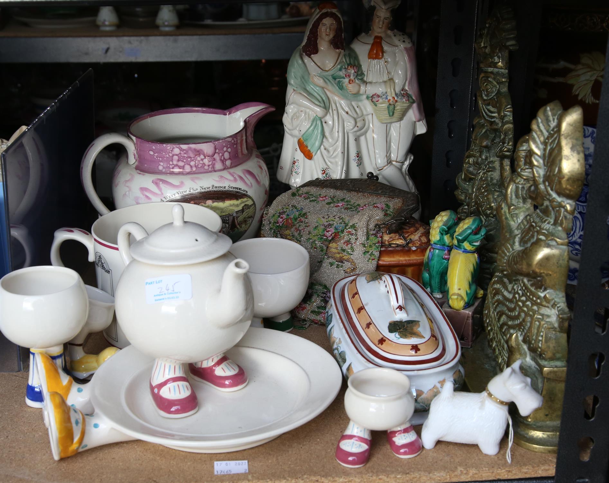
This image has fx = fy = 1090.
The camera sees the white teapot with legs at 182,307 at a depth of 40.7 inches.
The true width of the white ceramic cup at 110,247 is 6.5 inches.
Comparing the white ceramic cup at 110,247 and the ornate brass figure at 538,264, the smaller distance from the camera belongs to the ornate brass figure.
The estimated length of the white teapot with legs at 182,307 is 7.7 inches.
